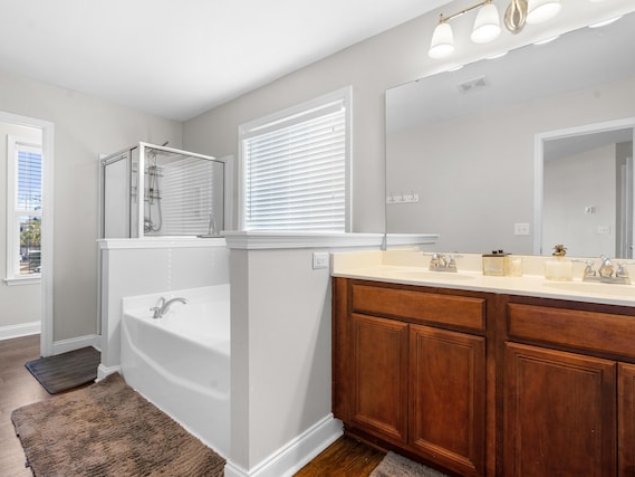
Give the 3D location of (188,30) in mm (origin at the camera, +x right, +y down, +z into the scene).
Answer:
(-879, -1405, 2280)

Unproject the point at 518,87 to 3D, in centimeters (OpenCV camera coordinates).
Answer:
(105, -79, 181)

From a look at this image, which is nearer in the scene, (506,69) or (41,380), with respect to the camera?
(506,69)

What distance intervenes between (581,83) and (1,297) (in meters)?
5.09

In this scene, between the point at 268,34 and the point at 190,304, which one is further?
the point at 190,304

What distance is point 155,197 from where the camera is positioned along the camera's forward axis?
3034mm

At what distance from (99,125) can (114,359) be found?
2313mm

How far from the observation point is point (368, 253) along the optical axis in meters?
2.09

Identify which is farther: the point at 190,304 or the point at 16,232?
the point at 16,232

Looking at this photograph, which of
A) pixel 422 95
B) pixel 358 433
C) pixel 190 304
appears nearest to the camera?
pixel 358 433

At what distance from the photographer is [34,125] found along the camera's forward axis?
9.73 feet

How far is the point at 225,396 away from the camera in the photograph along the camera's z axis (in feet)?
5.13

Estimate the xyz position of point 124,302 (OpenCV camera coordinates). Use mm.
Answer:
(-1464, 482, 2532)

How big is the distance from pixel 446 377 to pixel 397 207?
1103mm

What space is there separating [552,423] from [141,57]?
332 centimetres

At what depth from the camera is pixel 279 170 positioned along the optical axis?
10.1 feet

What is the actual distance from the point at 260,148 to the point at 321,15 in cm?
135

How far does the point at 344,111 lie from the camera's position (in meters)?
2.56

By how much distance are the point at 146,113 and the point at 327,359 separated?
134 inches

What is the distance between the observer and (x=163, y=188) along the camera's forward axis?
3.10 metres

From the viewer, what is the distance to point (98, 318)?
330 centimetres

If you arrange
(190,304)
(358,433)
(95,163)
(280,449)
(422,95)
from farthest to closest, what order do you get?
(95,163) > (190,304) > (422,95) > (358,433) > (280,449)

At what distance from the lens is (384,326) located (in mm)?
1637
